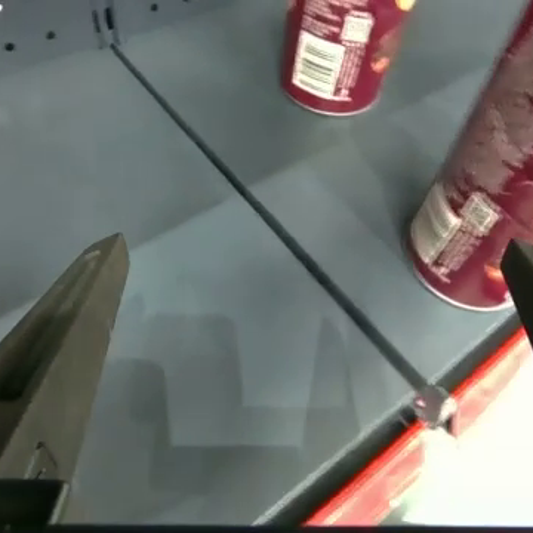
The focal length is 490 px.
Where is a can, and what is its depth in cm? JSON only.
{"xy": [344, 31], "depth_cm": 26.0}
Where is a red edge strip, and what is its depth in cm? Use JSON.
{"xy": [360, 505], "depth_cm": 19.7}
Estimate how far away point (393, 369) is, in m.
0.222
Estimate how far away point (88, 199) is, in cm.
25.5
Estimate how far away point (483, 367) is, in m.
0.231
